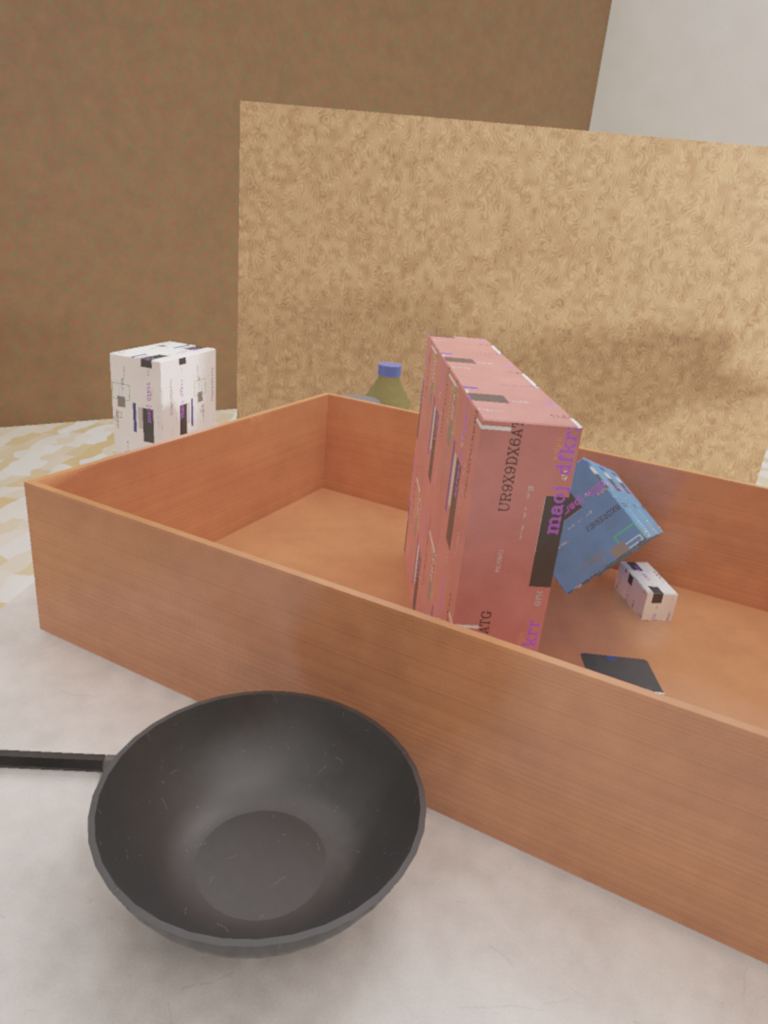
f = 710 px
Could you check if the bowl at (x=256, y=822) is closer to the camera than 30 cm? nope
How far does the box at (x=486, y=492) lie from the point of view of this shot? 37.9 cm
Report the depth value at point (x=291, y=414). 76.3 cm
Give the depth of point (x=633, y=861) relative to the camera. 35.4 cm
Say the depth of point (x=395, y=35). 332.1 cm
distance point (x=291, y=414) and the box at (x=486, y=492) 42.5 cm
What distance is there between point (x=510, y=818) and the bowl at (x=256, y=822)? 13.8 cm
